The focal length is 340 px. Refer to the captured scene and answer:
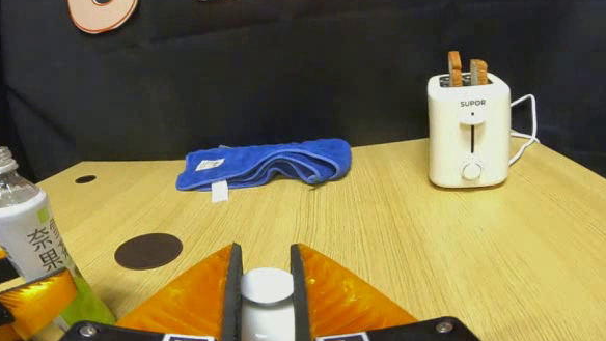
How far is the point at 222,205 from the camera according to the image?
1.706ft

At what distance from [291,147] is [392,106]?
223mm

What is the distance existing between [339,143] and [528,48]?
0.446m

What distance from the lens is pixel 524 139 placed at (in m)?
0.531

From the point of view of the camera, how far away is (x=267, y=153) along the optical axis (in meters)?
0.598

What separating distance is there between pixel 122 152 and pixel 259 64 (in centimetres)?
46.0

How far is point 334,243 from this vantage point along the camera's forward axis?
0.386 metres

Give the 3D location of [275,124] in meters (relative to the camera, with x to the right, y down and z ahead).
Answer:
(-0.057, -0.108, 0.683)

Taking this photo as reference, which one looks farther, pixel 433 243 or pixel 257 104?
pixel 257 104

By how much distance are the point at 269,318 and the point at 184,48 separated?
26.26 inches

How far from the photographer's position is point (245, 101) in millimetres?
666

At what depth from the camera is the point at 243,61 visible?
2.043 ft

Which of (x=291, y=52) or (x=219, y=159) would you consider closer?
(x=291, y=52)

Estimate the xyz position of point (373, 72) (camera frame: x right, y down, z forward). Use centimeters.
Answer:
(13.7, -20.6, 59.1)

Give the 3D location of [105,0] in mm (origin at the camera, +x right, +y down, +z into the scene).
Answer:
(-478, -448, 590)

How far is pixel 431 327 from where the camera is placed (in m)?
0.083

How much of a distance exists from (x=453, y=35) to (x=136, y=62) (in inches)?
27.16

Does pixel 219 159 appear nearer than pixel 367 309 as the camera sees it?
No

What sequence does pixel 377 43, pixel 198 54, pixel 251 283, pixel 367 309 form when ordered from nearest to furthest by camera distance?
pixel 367 309
pixel 251 283
pixel 377 43
pixel 198 54

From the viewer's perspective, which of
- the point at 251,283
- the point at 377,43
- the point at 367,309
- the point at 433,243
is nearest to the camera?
the point at 367,309

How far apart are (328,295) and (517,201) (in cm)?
37.3

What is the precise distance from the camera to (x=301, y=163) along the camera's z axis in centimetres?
55.5

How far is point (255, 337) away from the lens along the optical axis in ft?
0.348
